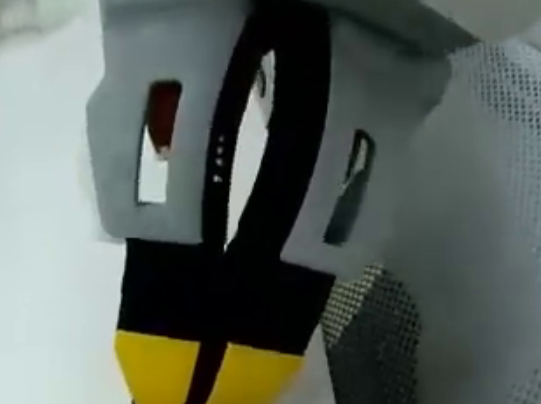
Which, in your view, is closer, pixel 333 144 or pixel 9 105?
pixel 333 144

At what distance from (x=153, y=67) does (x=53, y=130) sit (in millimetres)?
260

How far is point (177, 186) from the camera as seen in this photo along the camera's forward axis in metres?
0.082

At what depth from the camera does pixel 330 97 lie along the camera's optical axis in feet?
0.270

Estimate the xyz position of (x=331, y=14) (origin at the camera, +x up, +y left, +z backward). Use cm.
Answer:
(4.3, -1.6, -7.6)

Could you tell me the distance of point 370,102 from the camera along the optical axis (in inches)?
3.30

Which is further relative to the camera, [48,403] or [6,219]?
[6,219]

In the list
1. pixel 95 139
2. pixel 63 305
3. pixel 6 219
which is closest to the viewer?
pixel 95 139

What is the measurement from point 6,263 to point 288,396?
6.68 inches

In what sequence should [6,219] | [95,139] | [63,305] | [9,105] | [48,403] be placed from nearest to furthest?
[95,139] → [48,403] → [63,305] → [6,219] → [9,105]

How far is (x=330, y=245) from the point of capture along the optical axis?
9.5cm

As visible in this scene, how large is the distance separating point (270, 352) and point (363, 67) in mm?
78

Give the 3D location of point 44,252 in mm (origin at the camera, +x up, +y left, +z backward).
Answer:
(-26, 127, -181)

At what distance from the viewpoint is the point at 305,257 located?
3.71 inches

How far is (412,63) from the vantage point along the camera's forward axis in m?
0.082

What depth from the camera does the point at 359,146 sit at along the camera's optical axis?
0.093 meters

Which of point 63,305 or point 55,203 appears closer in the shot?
point 63,305

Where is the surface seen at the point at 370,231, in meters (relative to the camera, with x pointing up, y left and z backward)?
(-0.007, -0.026, -0.095)

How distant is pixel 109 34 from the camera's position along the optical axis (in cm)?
6.8

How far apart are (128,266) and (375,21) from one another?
8.3 centimetres

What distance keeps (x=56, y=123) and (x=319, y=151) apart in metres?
0.286

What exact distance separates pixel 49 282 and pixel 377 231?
16.4cm

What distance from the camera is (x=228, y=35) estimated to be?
0.074 m
